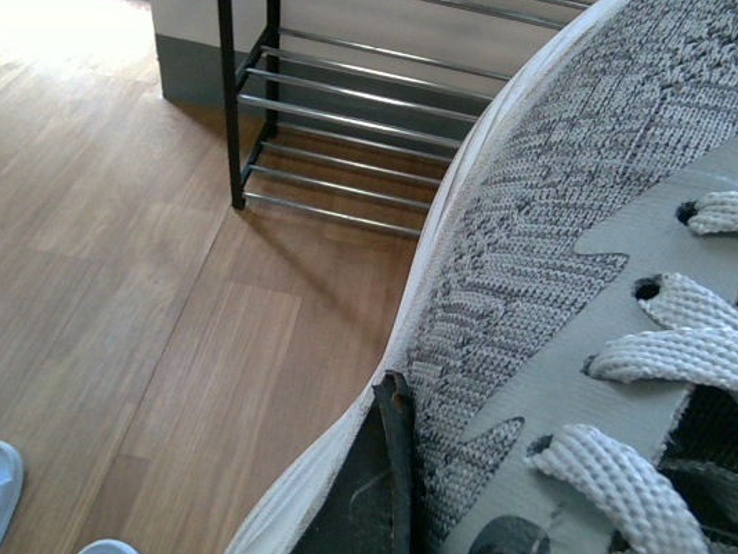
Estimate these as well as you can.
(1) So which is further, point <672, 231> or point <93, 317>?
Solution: Point <93, 317>, by depth.
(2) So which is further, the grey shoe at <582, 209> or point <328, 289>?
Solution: Point <328, 289>, by depth.
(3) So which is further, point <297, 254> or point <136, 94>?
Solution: Point <136, 94>, by depth.
